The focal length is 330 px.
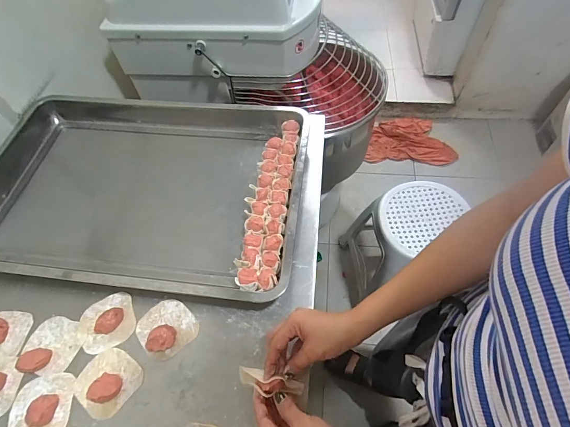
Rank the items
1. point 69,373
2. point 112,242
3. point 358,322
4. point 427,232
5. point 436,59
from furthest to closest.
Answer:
point 436,59 → point 427,232 → point 112,242 → point 69,373 → point 358,322

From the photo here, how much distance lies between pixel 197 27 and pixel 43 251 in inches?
23.01

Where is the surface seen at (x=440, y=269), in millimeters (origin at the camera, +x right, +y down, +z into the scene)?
(171, 62, 363)

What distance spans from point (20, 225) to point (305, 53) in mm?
726

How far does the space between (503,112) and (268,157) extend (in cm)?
158.7

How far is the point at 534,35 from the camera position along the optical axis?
4.287 ft

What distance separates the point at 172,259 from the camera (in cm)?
55.3

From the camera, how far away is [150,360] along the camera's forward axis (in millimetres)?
461

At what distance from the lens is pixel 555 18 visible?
124.3 centimetres

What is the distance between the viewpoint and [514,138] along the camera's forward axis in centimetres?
159.2

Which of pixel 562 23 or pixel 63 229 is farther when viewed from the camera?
pixel 562 23

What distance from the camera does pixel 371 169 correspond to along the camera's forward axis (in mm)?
1617

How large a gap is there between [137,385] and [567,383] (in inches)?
18.38

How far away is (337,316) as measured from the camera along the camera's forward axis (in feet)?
1.304

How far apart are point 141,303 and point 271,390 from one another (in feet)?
0.813

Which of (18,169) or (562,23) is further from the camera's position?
(562,23)

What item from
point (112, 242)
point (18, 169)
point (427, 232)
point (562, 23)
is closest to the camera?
point (112, 242)

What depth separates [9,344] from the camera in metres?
0.481

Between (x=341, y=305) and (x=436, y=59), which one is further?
(x=436, y=59)

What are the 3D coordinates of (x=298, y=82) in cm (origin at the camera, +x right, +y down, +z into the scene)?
(3.6, -34.3, 85.9)

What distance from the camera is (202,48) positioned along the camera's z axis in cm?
79.0

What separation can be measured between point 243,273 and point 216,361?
127mm

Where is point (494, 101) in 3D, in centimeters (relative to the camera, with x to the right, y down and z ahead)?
(102.6, -55.0, 161.7)
